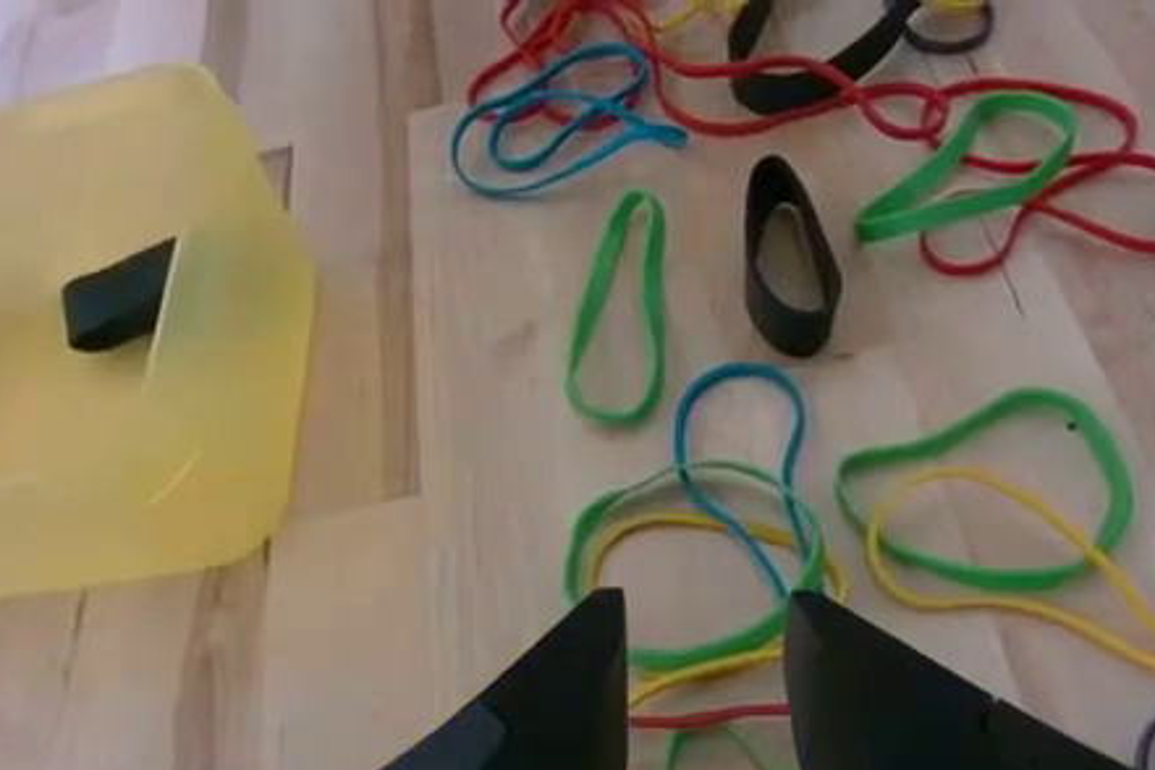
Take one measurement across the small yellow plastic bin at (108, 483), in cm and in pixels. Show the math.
True size ≈ 13.1 cm
Opposite edges: (2, 112), (69, 584)
Size in the image = sqrt((69 - 2)^2 + (584 - 112)^2) = 477 px
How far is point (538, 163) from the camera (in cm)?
27.6
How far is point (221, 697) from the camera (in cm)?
21.1
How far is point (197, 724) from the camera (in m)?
0.209
